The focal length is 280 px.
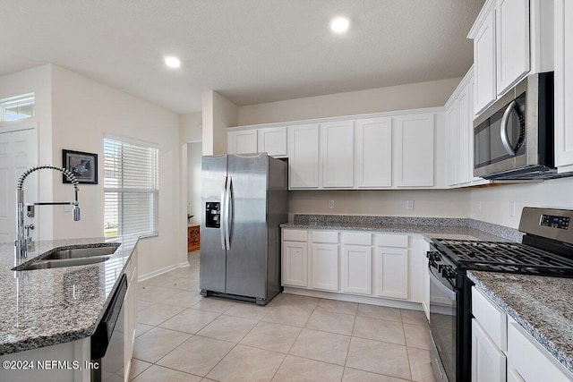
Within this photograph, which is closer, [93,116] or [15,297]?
[15,297]

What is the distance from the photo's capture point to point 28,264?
62.2 inches

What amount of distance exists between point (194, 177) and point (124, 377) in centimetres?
599

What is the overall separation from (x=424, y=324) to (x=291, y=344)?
1.38m

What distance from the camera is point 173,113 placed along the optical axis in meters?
4.87

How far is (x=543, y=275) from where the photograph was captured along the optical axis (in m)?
1.24

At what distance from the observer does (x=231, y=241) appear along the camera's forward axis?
11.0 feet

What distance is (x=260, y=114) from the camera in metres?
4.40

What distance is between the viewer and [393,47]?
273 cm

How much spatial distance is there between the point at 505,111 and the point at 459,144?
4.63ft

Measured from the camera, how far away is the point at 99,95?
11.8ft

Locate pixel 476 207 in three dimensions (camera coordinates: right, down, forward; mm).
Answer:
(2147, 192, 3125)

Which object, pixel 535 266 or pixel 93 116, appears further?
pixel 93 116

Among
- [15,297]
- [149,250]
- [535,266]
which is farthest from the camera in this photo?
[149,250]

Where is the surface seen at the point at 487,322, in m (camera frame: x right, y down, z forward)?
(0.83, 0.55, 1.15)

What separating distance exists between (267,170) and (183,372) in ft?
6.77

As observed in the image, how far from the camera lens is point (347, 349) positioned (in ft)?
7.59

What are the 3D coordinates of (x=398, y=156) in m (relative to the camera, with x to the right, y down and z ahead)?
(1.37, -0.42, 3.37)

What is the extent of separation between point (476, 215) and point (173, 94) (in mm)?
4241

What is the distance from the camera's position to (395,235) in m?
3.08

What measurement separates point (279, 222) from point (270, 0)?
2403 mm

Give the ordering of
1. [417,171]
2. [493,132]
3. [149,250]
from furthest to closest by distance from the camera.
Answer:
[149,250] > [417,171] > [493,132]

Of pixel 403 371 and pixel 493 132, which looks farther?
pixel 403 371
